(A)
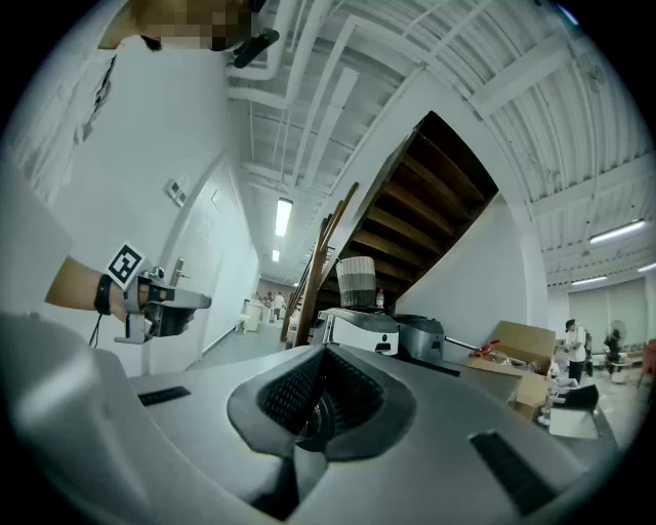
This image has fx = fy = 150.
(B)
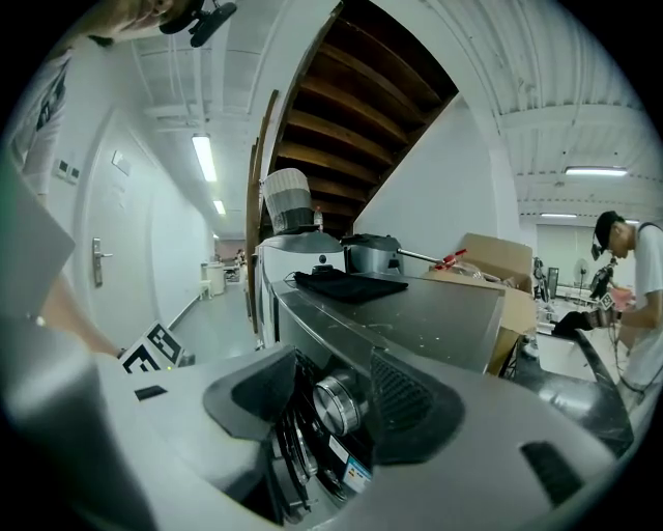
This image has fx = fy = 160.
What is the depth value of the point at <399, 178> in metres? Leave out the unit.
1.5

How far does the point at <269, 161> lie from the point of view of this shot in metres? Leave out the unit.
1.1

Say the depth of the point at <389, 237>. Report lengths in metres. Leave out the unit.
1.4

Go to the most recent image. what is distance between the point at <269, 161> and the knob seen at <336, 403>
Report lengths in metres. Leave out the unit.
1.5

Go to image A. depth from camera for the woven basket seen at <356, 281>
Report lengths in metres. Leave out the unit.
1.3

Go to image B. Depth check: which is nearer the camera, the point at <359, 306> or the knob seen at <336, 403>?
knob seen at <336, 403>

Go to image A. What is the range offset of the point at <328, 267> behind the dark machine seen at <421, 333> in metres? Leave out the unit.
0.6

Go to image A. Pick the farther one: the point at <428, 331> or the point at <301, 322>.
point at <301, 322>

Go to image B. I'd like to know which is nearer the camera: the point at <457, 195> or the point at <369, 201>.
point at <457, 195>

